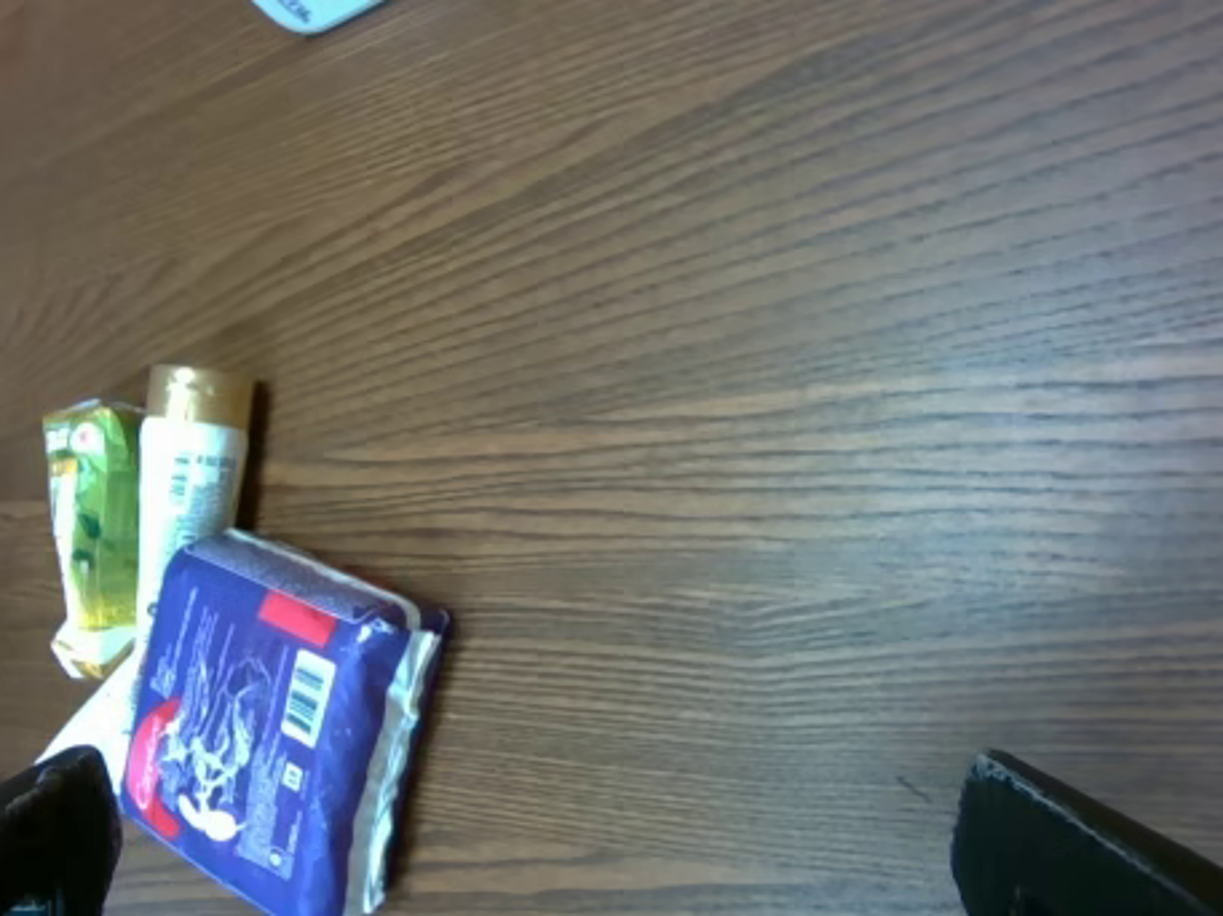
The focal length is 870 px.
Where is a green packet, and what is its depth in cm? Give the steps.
Position in the image: (89, 429)
Opposite edges: (92, 400), (92, 676)
Size in pixels = 676 - 400 = 276 px
Physical size ≈ 13.5 cm
Depth = focal length * physical size / size in pixels = 870 * 13.5 / 276 = 42.6 cm
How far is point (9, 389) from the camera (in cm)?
54.3
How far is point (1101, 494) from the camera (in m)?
0.254
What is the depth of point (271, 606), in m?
0.340
